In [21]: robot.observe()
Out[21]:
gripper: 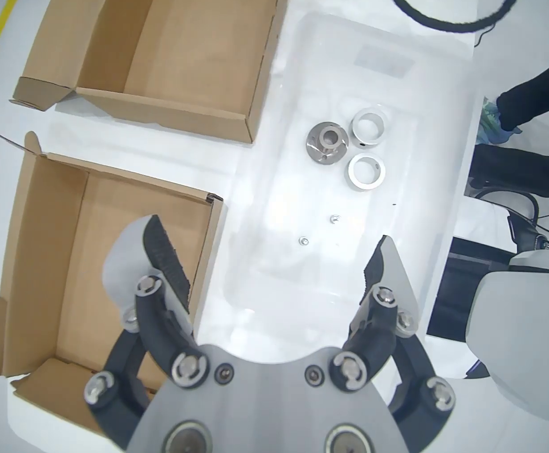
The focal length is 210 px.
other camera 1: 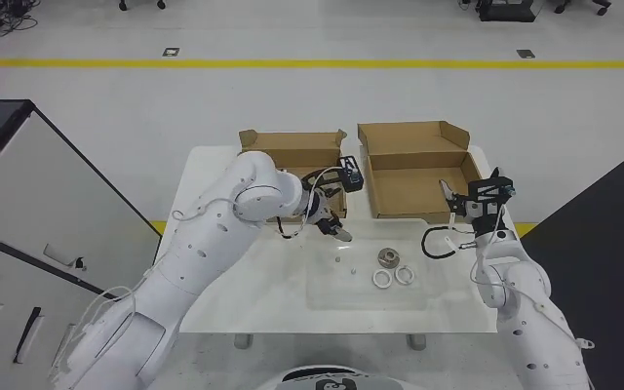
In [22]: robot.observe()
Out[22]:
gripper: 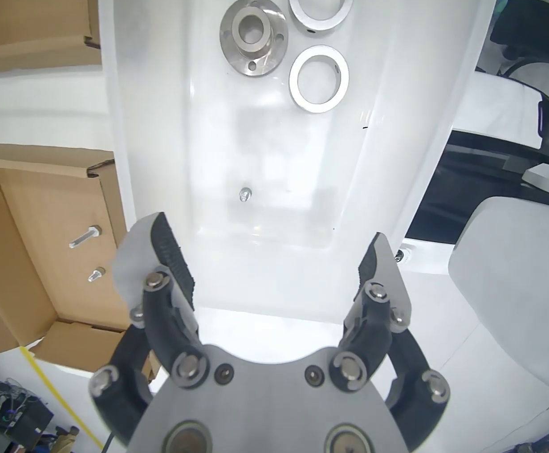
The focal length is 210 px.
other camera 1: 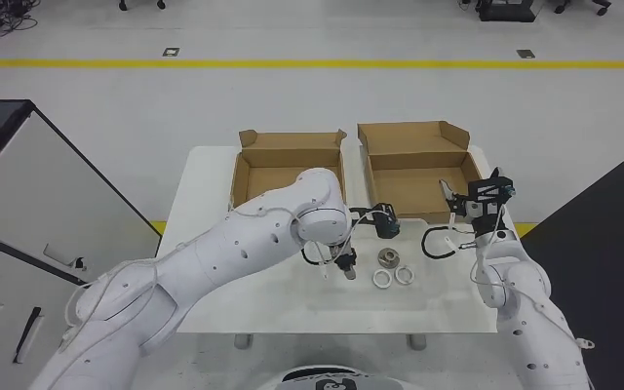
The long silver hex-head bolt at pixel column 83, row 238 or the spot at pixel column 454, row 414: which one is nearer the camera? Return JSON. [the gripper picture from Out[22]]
{"value": "long silver hex-head bolt at pixel column 83, row 238"}
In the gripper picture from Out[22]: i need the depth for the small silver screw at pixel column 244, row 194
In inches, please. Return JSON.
{"value_in": 9.1}
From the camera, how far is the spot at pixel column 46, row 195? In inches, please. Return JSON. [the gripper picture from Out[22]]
{"value_in": 9.4}
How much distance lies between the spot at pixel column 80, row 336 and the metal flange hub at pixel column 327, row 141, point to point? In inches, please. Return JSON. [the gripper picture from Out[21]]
{"value_in": 17.9}
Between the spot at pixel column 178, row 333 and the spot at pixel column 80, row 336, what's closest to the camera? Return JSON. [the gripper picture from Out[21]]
{"value": "spot at pixel column 178, row 333"}
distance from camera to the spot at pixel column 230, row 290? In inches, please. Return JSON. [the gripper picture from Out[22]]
{"value_in": 11.9}
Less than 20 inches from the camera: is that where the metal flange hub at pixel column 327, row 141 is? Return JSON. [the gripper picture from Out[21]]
{"value": true}
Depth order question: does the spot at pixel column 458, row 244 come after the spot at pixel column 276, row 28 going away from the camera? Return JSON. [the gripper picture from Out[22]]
{"value": true}
